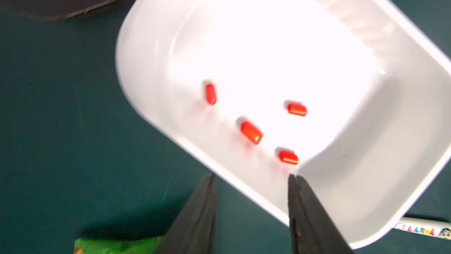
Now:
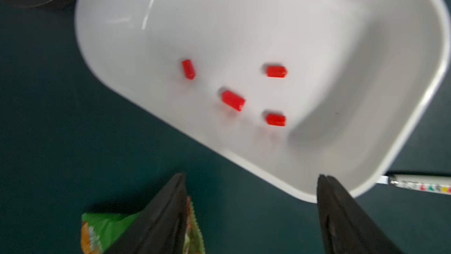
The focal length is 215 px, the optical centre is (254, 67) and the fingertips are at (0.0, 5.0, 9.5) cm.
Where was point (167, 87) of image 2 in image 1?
[188, 110]
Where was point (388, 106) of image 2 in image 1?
[395, 159]
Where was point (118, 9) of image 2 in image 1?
[154, 30]
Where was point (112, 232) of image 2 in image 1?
out of view
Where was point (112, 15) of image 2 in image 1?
[149, 36]
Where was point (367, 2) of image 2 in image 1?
[390, 63]
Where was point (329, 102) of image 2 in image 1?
[339, 145]
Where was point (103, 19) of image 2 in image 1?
[141, 40]
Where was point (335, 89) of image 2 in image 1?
[347, 133]
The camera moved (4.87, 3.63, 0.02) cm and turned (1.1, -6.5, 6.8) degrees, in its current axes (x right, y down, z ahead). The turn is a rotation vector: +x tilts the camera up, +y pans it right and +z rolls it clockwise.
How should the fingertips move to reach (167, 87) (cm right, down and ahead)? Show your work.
Match in image 1: (188, 110)
Lens distortion: small
Corrected for the turn = (188, 110) rotated by (-1.1, 6.5, -6.8) degrees = (219, 119)
Disparity in x = 219 − 167 = 52 px
Pixels from centre = 219 − 254 = -35 px
Depth = (focal length × move right − pixels from centre × move ahead) / disparity = (215 × 4.87 − (-35) × 0.02) / 52 = (1047.05 − (-0.7)) / 52 = 1047.75 / 52 = 20.1 cm
Right of the camera ≈ -8.2 cm
Down from the camera ≈ 1.7 cm
From the fingertips = (right, down, depth) − fingertips = (-8.2, 1.7, 20.1) − (0.0, 5.0, 9.5) = (-8.2, -3.3, 10.6) cm
Between the fingers? no
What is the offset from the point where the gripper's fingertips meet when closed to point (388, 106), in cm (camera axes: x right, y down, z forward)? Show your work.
Match in image 1: (395, 159)
Lens distortion: small
Corrected for the turn = (395, 159) rotated by (-1.1, 6.5, -6.8) degrees = (446, 152)
Disparity in x = 446 − 388 = 58 px
Pixels from centre = 446 − 254 = 192 px
Depth = (focal length × move right − pixels from centre × move ahead) / disparity = (215 × 4.87 − 192 × 0.02) / 58 = (1047.05 − 3.84) / 58 = 1043.21 / 58 = 18.0 cm
Right of the camera ≈ 11.1 cm
Down from the camera ≈ 3.1 cm
From the fingertips = (right, down, depth) − fingertips = (11.1, 3.1, 18.0) − (0.0, 5.0, 9.5) = (11.1, -1.9, 8.5) cm
Between the fingers? no
